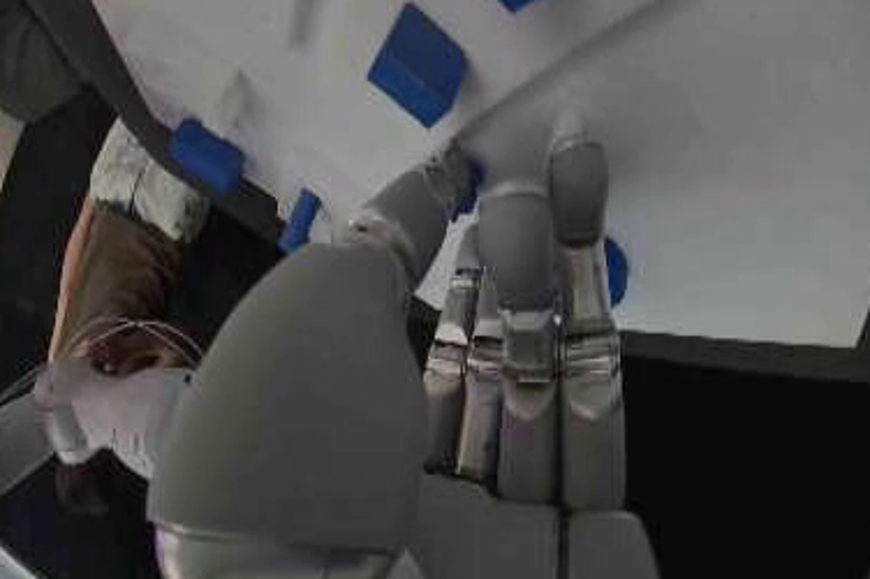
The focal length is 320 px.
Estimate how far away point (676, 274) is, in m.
0.100
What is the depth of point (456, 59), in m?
0.071
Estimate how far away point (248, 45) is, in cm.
11.1
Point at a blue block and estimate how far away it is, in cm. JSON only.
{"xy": [419, 68], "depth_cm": 6.7}
